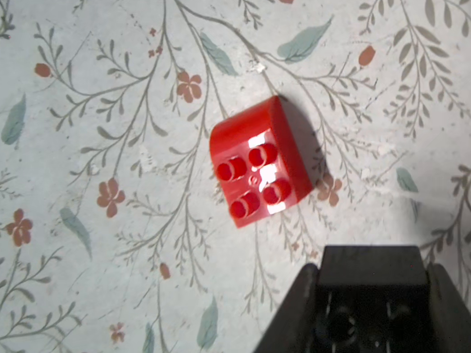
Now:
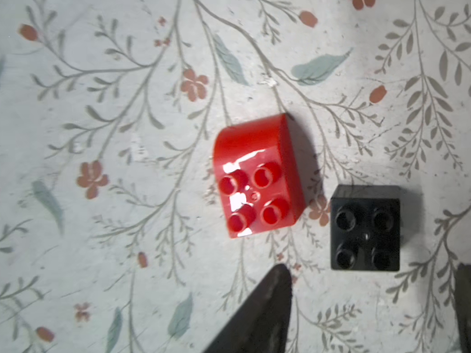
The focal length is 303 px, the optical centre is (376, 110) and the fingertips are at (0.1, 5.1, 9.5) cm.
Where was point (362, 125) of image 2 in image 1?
[356, 91]
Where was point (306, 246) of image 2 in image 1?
[320, 230]
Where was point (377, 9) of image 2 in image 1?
out of view
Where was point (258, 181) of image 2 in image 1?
[253, 163]
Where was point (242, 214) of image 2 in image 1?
[244, 200]
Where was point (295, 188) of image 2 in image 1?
[297, 169]
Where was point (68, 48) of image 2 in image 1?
[76, 77]
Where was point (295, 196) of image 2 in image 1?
[297, 177]
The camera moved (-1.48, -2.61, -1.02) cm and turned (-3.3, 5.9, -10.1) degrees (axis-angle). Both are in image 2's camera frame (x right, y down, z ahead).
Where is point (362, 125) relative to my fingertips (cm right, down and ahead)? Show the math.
Match in image 1: (356, 91)
Lens distortion: small
Corrected for the turn = (356, 91) rotated by (3.3, -5.9, 10.1) degrees = (330, 67)
Parallax in y = 67 − 125 = -58 px
Pixels from centre = 67 − 110 = -43 px
Depth = (focal length × move down − pixels from centre × move ahead) / parallax = (303 × (-2.61) − (-43) × (-1.02)) / (-58) = (-790.83 − 43.86) / (-58) = -834.69 / (-58) = 14.4 cm
Right of the camera = (x − centre x) × depth / focal length = (362 − 376) × 14.4 / 303 = -0.7 cm
Down from the camera = (y − centre y) × depth / focal length = (125 − 110) × 14.4 / 303 = 0.7 cm
Offset = (right, down, depth) − fingertips = (-0.7, 0.7, 14.4) − (0.1, 5.1, 9.5) = (-0.8, -4.4, 4.9) cm
Between the fingers? no
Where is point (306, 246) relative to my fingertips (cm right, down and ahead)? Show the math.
Match in image 1: (320, 230)
Lens distortion: small
Corrected for the turn = (320, 230) rotated by (3.3, -5.9, 10.1) degrees = (270, 199)
Parallax in y = 199 − 246 = -47 px
Pixels from centre = 199 − 110 = 89 px
Depth = (focal length × move down − pixels from centre × move ahead) / parallax = (303 × (-2.61) − 89 × (-1.02)) / (-47) = (-790.83 − (-90.78)) / (-47) = -700.05 / (-47) = 14.9 cm
Right of the camera ≈ -3.4 cm
Down from the camera ≈ 6.2 cm
Offset = (right, down, depth) − fingertips = (-3.4, 6.2, 14.9) − (0.1, 5.1, 9.5) = (-3.5, 1.1, 5.4) cm
Between the fingers? no
